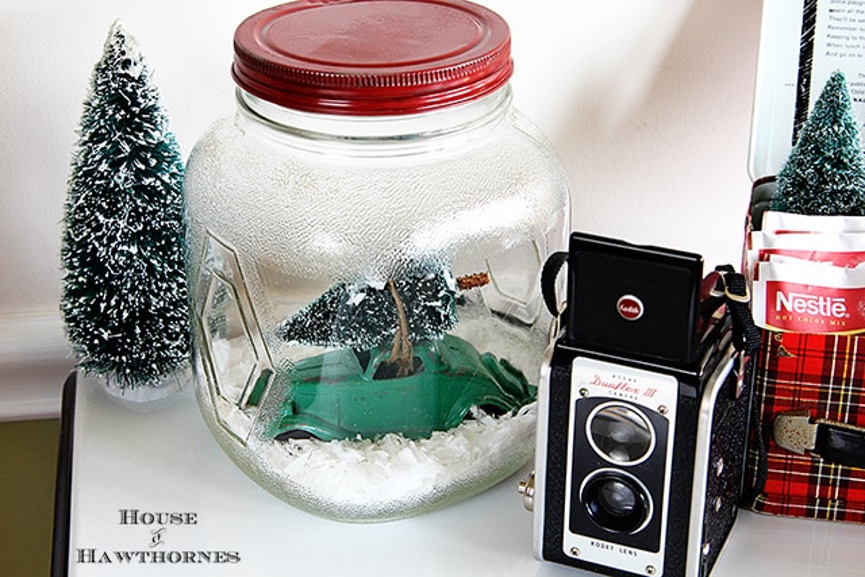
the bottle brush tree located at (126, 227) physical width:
61 mm
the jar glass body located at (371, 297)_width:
193 mm
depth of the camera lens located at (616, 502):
883 mm
